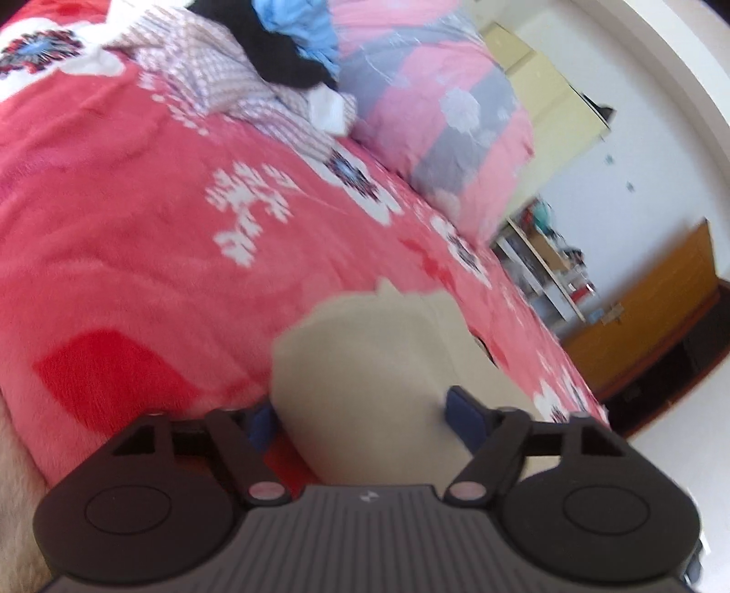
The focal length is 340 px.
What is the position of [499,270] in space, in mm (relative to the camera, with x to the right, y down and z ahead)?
(466, -151, 1145)

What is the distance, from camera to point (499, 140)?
75.9 cm

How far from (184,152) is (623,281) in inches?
114.77

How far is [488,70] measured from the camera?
2.276ft

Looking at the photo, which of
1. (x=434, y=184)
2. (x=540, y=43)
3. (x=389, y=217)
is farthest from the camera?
(x=540, y=43)

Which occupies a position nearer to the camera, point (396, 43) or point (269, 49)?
point (269, 49)

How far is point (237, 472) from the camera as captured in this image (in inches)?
2.55

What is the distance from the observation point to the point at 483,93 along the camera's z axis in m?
0.699

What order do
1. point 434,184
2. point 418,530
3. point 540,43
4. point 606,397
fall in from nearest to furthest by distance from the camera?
1. point 418,530
2. point 434,184
3. point 540,43
4. point 606,397

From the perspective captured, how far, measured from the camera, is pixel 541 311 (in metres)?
2.205

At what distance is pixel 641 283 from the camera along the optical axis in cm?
186.9

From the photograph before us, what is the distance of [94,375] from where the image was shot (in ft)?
0.290

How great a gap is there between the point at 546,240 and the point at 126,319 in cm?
238.7

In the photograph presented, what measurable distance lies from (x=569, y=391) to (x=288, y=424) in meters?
0.894

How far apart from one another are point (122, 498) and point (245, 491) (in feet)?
0.089

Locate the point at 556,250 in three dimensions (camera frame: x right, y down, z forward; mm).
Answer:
(1312, -435, 2090)

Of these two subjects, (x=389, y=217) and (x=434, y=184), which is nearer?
(x=389, y=217)

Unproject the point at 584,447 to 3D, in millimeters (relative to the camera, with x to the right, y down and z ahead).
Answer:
(59, 37, 74)

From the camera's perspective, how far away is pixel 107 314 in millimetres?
104

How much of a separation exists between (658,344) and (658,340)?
54 millimetres

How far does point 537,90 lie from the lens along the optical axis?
5.496 feet

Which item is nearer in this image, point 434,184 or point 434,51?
point 434,51

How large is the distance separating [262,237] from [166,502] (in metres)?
0.204
